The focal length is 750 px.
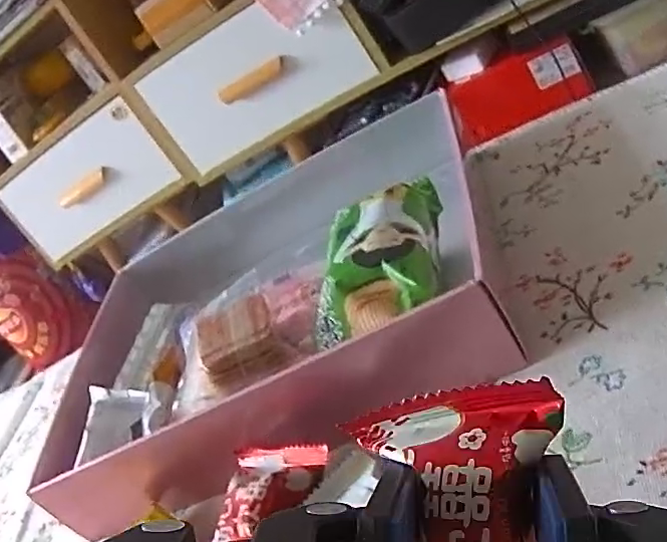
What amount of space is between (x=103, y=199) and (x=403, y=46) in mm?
598

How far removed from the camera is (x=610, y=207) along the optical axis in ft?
1.048

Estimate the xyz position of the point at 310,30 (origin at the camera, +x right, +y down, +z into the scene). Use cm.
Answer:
(-4.3, -35.4, 107.4)

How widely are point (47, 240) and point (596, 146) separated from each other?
1.224 m

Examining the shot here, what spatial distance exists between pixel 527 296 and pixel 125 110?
102.2 centimetres

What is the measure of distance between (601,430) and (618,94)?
0.761 ft

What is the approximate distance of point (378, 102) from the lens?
1164 millimetres

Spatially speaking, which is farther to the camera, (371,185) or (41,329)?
(41,329)

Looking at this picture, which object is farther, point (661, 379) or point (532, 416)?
point (661, 379)

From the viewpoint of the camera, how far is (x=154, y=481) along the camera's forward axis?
12.68 inches

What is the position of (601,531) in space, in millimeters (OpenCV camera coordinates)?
(34, 34, 88)

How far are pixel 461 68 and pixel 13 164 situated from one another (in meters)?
0.817

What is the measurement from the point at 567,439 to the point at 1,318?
1549 millimetres

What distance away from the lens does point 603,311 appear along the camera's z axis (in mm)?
273

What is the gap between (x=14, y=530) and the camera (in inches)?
16.56

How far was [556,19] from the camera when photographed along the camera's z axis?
1.017 metres

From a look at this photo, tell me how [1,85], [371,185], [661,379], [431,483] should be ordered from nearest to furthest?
[431,483] < [661,379] < [371,185] < [1,85]

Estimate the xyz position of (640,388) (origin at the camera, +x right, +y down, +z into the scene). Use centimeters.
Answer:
(10.2, 4.0, 23.5)

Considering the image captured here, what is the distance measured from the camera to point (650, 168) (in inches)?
12.60

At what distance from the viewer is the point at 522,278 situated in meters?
0.319

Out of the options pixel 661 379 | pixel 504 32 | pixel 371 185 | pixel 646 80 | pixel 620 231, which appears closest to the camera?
pixel 661 379

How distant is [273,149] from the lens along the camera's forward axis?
124.0 cm
